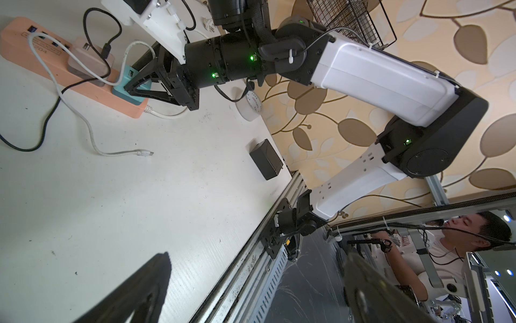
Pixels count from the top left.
- Which way should the camera turn, right or left, for the teal charger block at [129, 72] to still be visible after whatever is at the centre of the current view has left the frame?
- left
- If the teal charger block at [129, 72] were moved to the opposite side of the gripper, would it then be to the right of the gripper from the camera's view?
- yes
